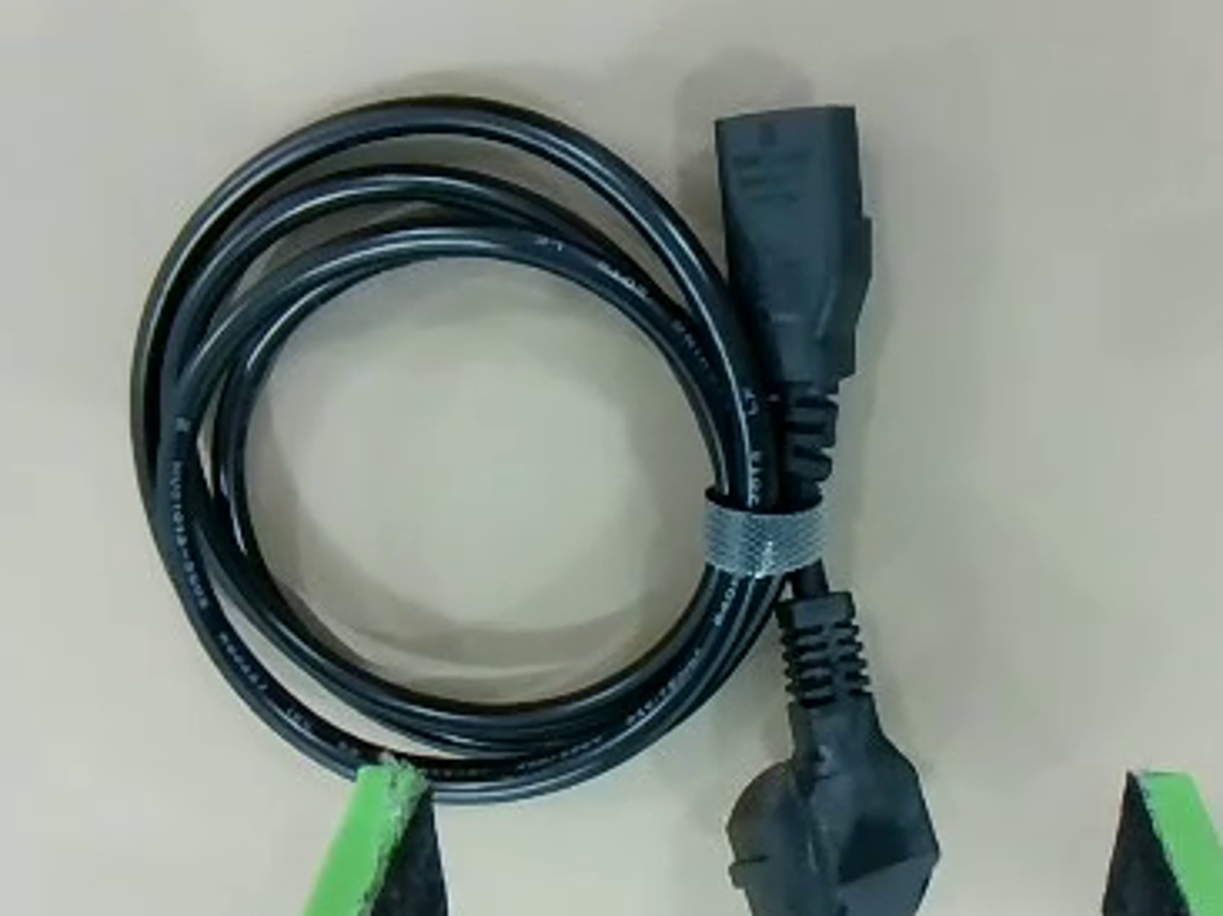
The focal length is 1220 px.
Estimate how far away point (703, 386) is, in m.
0.20
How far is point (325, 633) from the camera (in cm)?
23.7
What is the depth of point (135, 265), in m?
0.21
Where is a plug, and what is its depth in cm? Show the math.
Location: (786, 162)
Endpoints: (784, 113), (815, 389)
Size in the image = sqrt((815 - 784)**2 + (389 - 113)**2) = 278 px
True size ~ 4.4 cm
Depth = focal length * true size / size in the image = 1220 * 4.4 / 278 = 19.3 cm
